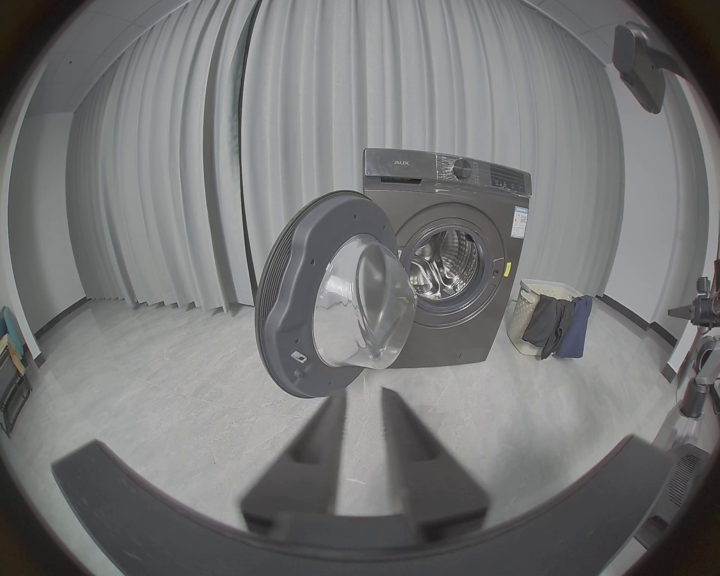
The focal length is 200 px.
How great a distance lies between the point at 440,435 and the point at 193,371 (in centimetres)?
109.9

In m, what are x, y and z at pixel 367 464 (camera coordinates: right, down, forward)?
(0.024, 0.525, 0.454)

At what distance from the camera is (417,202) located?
0.541 metres

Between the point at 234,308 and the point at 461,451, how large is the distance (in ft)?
5.101

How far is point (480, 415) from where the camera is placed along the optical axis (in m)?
0.569

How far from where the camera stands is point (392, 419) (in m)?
0.598

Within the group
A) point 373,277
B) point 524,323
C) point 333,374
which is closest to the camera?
point 373,277

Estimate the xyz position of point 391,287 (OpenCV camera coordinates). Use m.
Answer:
(0.065, 0.000, 0.386)

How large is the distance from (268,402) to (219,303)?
0.837 meters

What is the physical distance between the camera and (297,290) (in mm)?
265

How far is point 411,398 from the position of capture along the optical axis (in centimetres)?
67.9

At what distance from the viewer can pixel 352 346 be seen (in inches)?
12.75

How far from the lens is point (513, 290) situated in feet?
4.103

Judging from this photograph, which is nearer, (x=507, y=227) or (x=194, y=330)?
(x=507, y=227)

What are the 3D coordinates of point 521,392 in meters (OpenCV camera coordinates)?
(0.695, 0.449, 0.623)

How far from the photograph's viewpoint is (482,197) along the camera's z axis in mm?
518

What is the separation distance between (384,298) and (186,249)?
1361 millimetres

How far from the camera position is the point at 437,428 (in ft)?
1.814

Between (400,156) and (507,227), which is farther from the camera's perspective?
(507,227)

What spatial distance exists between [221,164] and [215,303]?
885 millimetres

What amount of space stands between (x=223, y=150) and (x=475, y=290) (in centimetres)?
145.0

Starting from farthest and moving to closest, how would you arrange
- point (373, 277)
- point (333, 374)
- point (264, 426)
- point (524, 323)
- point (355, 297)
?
1. point (524, 323)
2. point (264, 426)
3. point (333, 374)
4. point (373, 277)
5. point (355, 297)

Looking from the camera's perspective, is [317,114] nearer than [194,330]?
Yes
